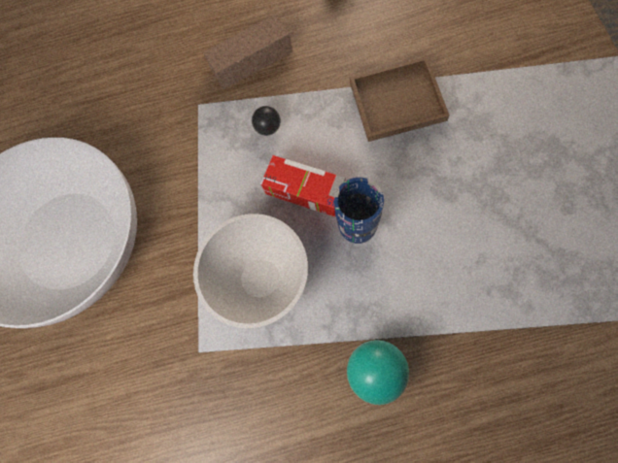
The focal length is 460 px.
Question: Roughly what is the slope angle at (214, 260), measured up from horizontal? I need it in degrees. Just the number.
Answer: 60

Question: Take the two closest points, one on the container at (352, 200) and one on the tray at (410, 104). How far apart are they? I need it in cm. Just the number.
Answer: 9

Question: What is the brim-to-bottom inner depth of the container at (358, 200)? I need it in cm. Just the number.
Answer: 9

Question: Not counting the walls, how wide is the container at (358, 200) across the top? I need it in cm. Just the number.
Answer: 5

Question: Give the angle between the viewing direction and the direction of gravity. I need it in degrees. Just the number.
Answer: 17

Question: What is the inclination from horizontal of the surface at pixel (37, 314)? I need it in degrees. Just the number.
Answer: 45

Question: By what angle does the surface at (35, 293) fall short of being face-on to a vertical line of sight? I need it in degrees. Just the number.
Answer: 27

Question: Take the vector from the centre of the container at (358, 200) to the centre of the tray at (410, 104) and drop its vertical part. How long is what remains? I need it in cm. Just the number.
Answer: 18

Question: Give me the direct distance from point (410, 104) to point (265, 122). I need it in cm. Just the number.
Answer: 19

